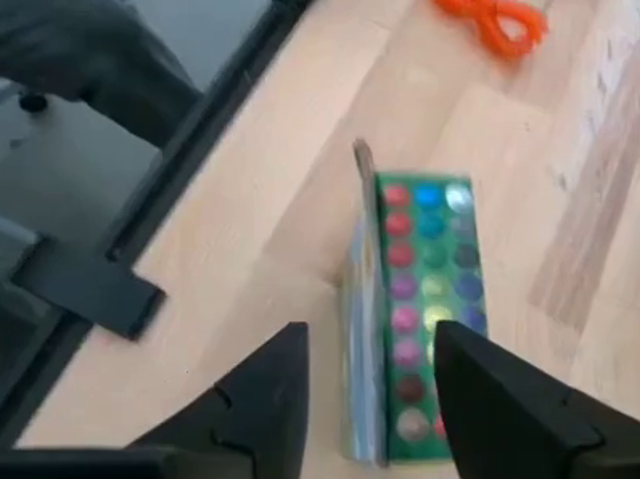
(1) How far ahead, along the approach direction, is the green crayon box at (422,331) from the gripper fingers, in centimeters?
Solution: 1.5
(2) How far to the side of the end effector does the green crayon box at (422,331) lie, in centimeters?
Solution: right by 1.4
